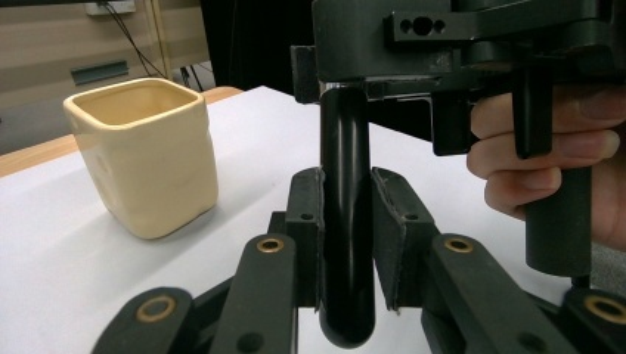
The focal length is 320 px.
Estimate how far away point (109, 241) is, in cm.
27.2
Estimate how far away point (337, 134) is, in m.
0.089
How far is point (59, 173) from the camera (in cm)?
34.6
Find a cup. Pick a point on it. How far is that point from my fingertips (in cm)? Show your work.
Where the fingertips would meet: pixel (340, 198), depth ≈ 11.4 cm
Cup: pixel (139, 189), depth ≈ 23.6 cm
Ahead = object depth - fingertip depth = 23.6 - 11.4 = 12.2 cm
Right of the fingertips ≈ -13.8 cm
Down from the fingertips ≈ 0.2 cm
Total distance = sqrt(ahead^2 + right^2 + down^2) = sqrt(12.2^2 + (-13.8)^2 + 0.2^2) = 18.4 cm
